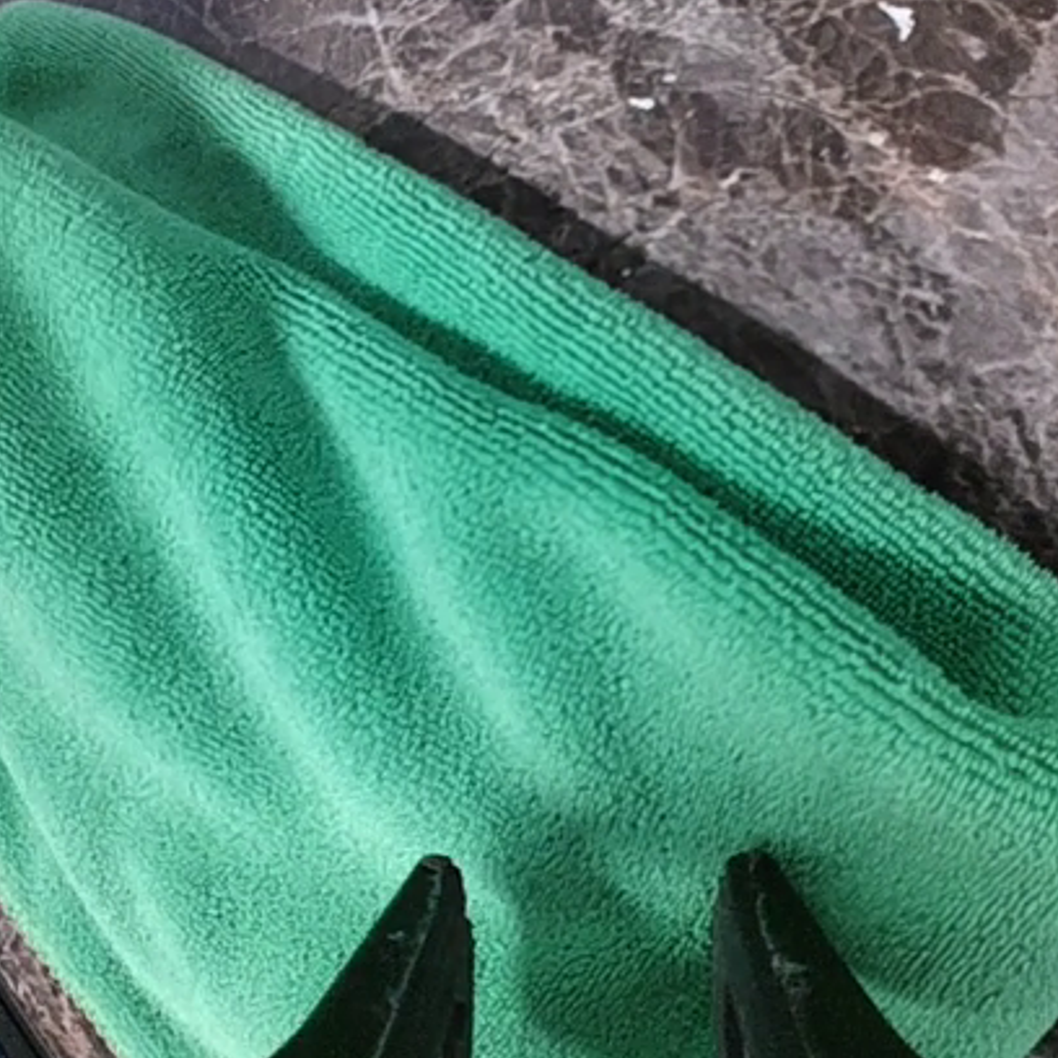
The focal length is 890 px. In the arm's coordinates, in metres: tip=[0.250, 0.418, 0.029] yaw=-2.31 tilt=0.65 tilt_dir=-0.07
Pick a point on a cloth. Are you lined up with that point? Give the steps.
Cloth: pixel (436, 602)
Going straight down, the gripper lands at: (595, 895)
Offset right in the picture ≈ -0.018 m
Offset up in the picture ≈ 0.033 m
Picture right, in the arm's axes = (cos(yaw), sin(yaw)) = (cos(-2.31), sin(-2.31)) = (-0.674, -0.739)
Picture up, in the arm's axes = (-sin(yaw), cos(yaw)) = (0.739, -0.674)
Move = offset right × picture right + offset up × picture up = -0.018 × (-0.674, -0.739) + 0.033 × (0.739, -0.674) = (0.037, -0.009) m
New position = tip + move = (0.250, 0.418) + (0.037, -0.009) = (0.287, 0.409) m
Length of the move = √(0.037² + (-0.009)²) = 0.038 m
Lined up (within 0.02 m)? 0.038 ≥ 0.02, so no
